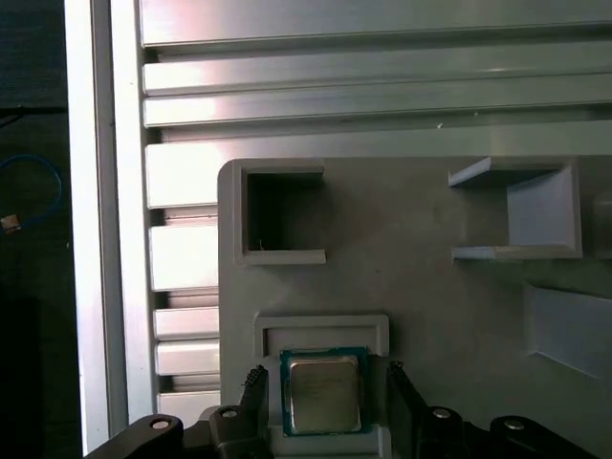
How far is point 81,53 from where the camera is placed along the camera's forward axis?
183mm

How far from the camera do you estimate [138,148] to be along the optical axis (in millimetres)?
183

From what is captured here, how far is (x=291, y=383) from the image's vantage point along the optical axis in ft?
0.52

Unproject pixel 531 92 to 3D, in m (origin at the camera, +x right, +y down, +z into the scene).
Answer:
(0.111, -0.070, 0.184)

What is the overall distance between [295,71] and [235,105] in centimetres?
3.4

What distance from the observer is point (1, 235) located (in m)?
1.03

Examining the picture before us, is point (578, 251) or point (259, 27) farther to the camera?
point (259, 27)

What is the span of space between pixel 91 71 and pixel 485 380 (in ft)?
0.78

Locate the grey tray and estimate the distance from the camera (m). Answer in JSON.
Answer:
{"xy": [429, 288], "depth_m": 0.174}

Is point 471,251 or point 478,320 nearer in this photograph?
point 471,251

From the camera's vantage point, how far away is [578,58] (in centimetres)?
18.5

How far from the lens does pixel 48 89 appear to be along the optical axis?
1049 millimetres

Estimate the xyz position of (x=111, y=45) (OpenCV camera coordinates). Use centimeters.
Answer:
(-9.7, -9.4, 18.7)

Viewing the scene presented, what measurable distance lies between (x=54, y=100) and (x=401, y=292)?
4.005ft

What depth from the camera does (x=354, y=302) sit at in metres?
0.17

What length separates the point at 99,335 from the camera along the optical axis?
17.9cm

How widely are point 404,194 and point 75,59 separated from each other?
0.17 m

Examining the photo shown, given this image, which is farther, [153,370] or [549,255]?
[153,370]

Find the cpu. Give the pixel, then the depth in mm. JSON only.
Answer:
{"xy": [326, 393], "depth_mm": 159}
